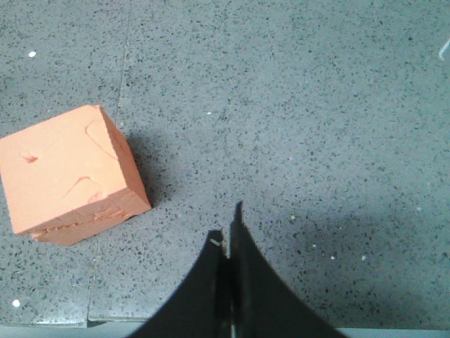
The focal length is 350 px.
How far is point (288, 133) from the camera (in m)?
0.264
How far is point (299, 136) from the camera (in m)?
0.263
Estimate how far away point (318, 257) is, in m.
0.232
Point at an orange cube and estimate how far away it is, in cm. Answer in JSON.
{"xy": [71, 179], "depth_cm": 19.5}
